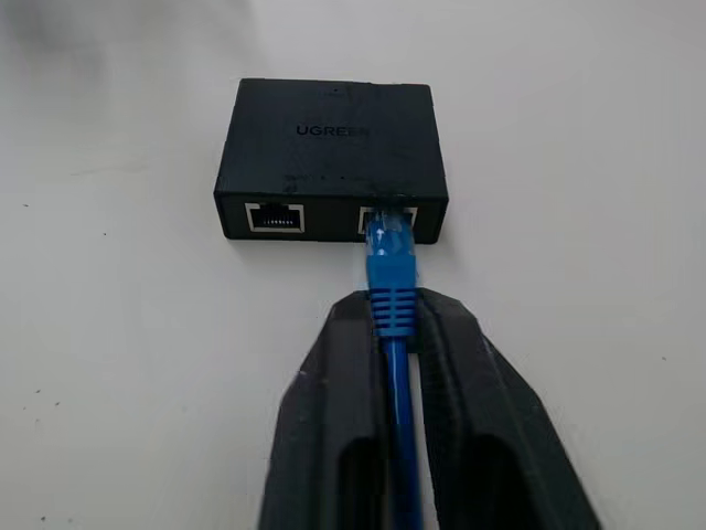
Q1. What's the distance from my viewpoint to the small black box seen at x=330, y=154? A rough figure will do.
A1. 4in

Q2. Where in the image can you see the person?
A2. not visible

Q3. what is distance of the spot at x=591, y=451 to the camera
A rough figure will do.
A3. 4in

